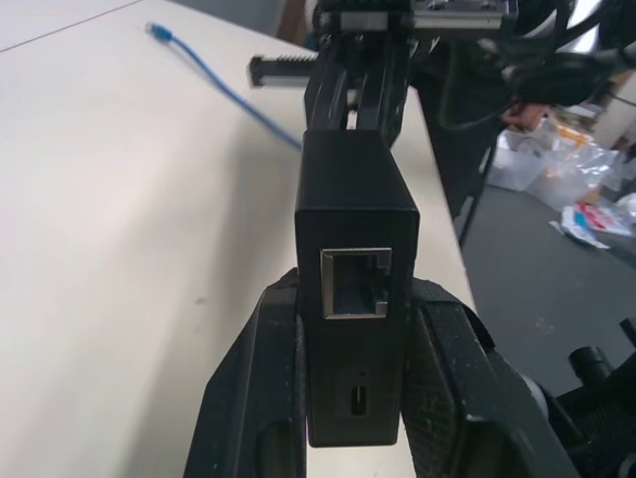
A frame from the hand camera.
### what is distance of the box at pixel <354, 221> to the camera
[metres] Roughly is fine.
0.07 m.

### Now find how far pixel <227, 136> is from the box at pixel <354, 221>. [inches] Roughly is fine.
11 in.

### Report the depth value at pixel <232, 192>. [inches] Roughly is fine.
11 in.

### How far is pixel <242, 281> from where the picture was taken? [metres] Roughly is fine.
0.22 m.

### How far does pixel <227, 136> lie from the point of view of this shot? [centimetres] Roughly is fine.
34 cm.

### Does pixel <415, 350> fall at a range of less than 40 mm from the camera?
No.

